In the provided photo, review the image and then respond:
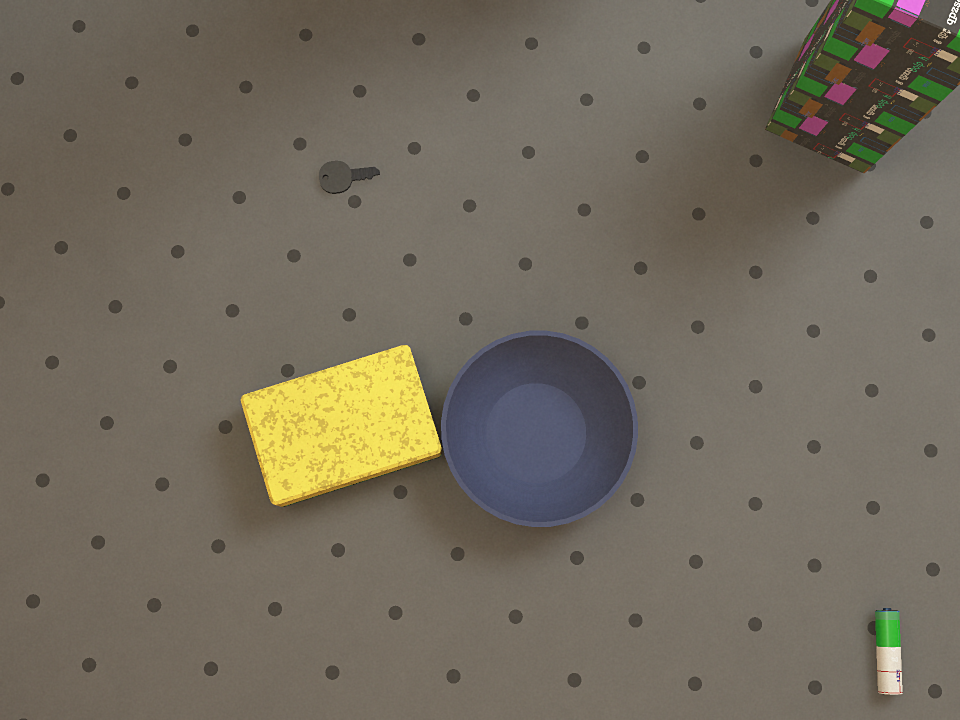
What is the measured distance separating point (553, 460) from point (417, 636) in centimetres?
13.7

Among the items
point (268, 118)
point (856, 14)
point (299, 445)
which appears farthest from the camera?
point (268, 118)

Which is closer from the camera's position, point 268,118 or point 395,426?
point 395,426

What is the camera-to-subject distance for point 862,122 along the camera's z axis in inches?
31.33

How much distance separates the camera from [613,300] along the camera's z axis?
85.1 centimetres

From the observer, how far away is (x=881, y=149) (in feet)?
2.690

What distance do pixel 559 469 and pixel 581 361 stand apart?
2.72 inches

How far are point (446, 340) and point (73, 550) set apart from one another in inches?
10.40

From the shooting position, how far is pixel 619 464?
0.806m

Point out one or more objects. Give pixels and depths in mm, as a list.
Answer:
- bowl [539, 428]: 834 mm
- key [343, 176]: 856 mm

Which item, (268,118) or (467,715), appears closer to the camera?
(467,715)

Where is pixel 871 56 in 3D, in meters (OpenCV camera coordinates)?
(0.210, -0.163, 0.715)

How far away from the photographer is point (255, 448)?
797mm

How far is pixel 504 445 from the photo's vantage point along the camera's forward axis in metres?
0.832

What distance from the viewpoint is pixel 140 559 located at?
0.822 meters

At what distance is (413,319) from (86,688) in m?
0.301

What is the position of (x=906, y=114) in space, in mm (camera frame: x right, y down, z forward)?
(243, -140, 761)

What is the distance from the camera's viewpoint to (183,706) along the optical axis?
0.809 metres
